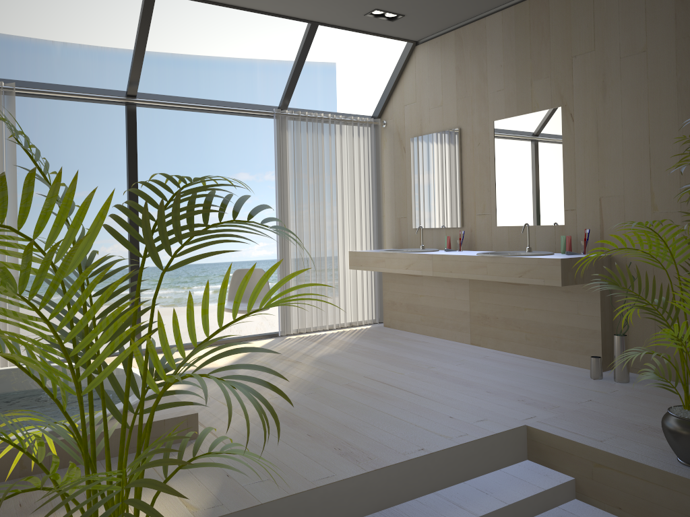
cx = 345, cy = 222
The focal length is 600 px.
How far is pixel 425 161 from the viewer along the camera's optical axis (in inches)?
219

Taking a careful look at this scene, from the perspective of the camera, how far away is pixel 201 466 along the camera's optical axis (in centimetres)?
126

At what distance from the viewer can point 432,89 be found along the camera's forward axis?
550 cm

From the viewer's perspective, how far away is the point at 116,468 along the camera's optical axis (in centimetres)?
253

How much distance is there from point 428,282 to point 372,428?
256cm

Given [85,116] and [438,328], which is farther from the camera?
[85,116]

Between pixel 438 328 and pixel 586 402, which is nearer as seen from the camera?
pixel 586 402

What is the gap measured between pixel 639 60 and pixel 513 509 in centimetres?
288

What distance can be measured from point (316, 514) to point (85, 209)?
1695mm

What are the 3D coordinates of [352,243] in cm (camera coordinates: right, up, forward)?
(7, -20, 591)

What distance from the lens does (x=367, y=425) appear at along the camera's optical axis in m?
3.01

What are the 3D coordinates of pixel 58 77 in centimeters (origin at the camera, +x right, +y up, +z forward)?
(-671, 341, 1395)

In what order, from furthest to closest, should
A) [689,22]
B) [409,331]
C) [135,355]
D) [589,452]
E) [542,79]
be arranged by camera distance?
1. [409,331]
2. [542,79]
3. [689,22]
4. [589,452]
5. [135,355]

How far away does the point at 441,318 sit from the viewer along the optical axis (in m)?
5.26

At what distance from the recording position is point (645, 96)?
3.82 metres

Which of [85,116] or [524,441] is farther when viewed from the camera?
[85,116]

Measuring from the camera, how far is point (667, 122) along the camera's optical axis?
3699 millimetres

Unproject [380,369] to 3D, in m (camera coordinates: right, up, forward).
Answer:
(0.25, -1.03, 4.19)

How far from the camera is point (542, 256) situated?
3.98 metres

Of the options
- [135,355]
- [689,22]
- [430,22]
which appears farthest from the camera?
[430,22]

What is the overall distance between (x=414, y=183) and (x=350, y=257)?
938 millimetres

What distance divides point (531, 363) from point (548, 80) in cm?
208

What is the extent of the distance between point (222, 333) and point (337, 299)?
10358 millimetres
